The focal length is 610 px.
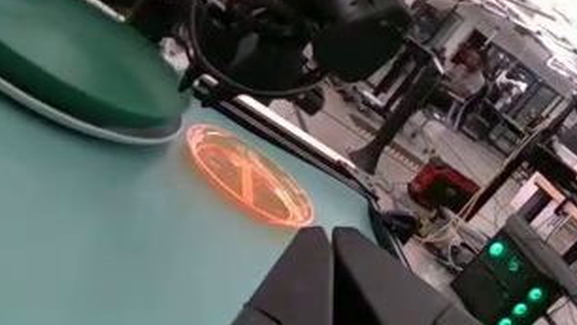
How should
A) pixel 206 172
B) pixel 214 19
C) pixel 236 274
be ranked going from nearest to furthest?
pixel 236 274
pixel 214 19
pixel 206 172

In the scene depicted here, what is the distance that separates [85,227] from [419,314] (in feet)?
1.177

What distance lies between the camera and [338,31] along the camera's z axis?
1.511 ft

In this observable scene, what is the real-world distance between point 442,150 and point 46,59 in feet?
15.726

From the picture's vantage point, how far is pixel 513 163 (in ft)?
15.045

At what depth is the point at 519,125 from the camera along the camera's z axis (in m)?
4.954

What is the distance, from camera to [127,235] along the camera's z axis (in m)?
0.422

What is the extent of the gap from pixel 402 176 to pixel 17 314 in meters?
5.019

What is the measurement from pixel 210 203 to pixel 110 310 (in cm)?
20.8

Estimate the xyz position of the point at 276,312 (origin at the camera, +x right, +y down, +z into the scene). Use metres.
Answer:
(-0.002, 0.018, 0.073)

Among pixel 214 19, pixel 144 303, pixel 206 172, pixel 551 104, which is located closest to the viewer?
pixel 144 303

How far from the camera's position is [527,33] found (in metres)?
4.906

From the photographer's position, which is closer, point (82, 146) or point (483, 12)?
point (82, 146)

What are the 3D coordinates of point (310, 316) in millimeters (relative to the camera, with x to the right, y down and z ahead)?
(2, 18, 72)

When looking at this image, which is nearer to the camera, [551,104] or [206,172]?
[206,172]

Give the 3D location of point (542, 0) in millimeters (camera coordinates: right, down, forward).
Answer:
(1978, -1260, 4857)

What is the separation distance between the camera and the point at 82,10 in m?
0.675

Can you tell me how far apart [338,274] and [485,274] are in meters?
4.003

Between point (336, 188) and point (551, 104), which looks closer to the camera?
point (336, 188)

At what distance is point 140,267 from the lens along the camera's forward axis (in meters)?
0.401

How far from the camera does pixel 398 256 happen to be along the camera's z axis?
733 millimetres

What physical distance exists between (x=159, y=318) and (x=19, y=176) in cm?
13.4

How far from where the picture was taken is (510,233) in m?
3.819
